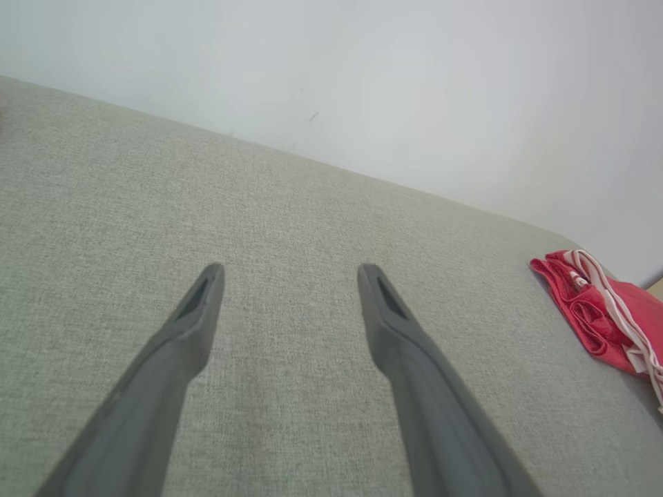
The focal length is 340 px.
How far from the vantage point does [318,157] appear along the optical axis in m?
0.60

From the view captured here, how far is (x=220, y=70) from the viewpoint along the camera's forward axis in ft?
1.52

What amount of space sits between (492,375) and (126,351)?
226 mm

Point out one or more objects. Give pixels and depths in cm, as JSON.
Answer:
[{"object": "folded garment", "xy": [626, 331], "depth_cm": 33.7}]

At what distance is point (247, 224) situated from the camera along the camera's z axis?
238mm

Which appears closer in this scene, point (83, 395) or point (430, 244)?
point (83, 395)

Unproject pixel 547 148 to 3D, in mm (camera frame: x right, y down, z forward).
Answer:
(428, -201, 717)

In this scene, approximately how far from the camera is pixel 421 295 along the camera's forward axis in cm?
26.7

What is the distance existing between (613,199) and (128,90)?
107.3 cm

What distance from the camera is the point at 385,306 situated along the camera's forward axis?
8.6cm

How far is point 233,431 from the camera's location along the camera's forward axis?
142mm

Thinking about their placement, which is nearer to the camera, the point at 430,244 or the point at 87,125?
the point at 87,125

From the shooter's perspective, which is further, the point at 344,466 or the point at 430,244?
the point at 430,244

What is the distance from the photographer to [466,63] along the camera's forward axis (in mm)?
555

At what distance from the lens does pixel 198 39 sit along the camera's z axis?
1.406ft

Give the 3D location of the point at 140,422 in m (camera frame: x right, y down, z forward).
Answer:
(-0.034, 0.032, 0.057)

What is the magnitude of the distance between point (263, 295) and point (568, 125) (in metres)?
0.75

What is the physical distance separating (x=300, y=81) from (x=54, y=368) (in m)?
0.49
